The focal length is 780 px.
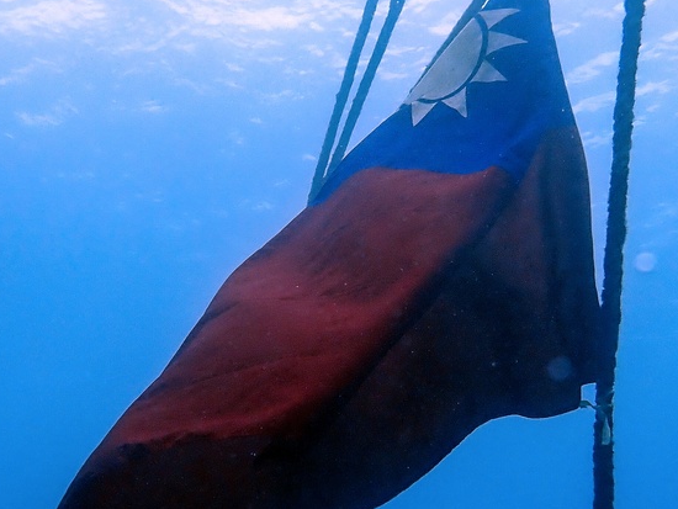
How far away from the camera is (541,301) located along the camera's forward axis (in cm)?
251

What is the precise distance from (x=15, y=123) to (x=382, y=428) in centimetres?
1909

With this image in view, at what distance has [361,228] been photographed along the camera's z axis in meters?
2.89

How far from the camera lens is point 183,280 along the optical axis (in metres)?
26.0

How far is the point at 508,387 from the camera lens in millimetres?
2515

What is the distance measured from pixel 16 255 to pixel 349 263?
25260mm

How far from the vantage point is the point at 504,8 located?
320 cm

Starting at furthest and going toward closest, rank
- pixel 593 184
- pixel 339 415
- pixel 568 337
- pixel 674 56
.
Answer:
pixel 593 184, pixel 674 56, pixel 568 337, pixel 339 415

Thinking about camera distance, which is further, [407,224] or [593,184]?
[593,184]

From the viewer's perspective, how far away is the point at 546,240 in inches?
102

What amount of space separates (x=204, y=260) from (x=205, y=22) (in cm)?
1011

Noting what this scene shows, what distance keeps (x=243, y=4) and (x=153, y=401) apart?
14019 millimetres

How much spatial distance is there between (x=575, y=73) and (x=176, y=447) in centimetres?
1586

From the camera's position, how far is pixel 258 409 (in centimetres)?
212

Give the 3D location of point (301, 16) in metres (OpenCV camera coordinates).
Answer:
(-0.75, -4.66, 15.45)

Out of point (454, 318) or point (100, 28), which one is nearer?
point (454, 318)

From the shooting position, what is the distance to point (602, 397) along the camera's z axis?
2.20 meters

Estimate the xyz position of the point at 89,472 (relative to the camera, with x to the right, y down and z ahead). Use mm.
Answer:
(-666, 583, 2023)

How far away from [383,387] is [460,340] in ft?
1.04

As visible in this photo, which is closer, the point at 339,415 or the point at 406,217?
the point at 339,415

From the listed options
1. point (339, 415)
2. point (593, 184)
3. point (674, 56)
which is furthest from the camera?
point (593, 184)

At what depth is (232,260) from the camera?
24.1m

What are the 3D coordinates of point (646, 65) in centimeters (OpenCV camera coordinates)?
(618, -379, 1625)
